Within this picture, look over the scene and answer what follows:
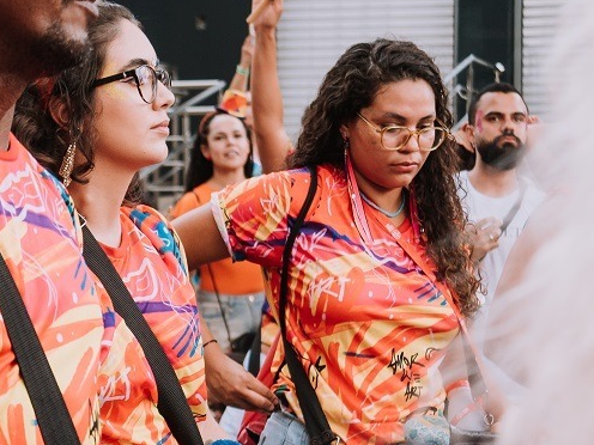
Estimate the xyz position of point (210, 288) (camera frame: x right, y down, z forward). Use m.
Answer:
(-0.50, 0.38, 7.45)

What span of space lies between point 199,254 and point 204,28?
7.77m

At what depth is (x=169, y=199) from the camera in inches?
434

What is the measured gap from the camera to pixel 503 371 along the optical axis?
3.94 feet

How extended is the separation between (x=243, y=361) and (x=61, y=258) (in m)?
4.45

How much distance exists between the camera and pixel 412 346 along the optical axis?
141 inches

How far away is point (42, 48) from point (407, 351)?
1998 millimetres

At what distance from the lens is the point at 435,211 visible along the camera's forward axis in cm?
407

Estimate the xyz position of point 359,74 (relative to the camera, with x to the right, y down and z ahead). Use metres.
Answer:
(0.19, -0.45, 4.03)

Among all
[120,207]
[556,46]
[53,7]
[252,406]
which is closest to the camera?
[556,46]

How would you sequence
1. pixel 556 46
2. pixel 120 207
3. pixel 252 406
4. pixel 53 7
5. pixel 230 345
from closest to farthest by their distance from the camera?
pixel 556 46
pixel 53 7
pixel 120 207
pixel 252 406
pixel 230 345

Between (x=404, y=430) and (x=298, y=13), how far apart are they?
28.2ft

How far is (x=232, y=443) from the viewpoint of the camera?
2.52m

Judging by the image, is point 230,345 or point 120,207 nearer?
point 120,207

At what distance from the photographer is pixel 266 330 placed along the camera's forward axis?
419 cm

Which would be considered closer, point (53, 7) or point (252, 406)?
point (53, 7)

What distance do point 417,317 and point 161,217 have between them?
82 centimetres

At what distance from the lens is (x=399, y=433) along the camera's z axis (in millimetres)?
3481

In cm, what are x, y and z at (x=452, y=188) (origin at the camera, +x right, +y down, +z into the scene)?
(48, -11, 413)

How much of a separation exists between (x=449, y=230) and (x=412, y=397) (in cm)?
69

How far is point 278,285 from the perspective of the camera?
3.71 m

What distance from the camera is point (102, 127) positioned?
302 centimetres

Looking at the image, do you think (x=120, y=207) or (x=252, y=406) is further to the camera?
(x=252, y=406)
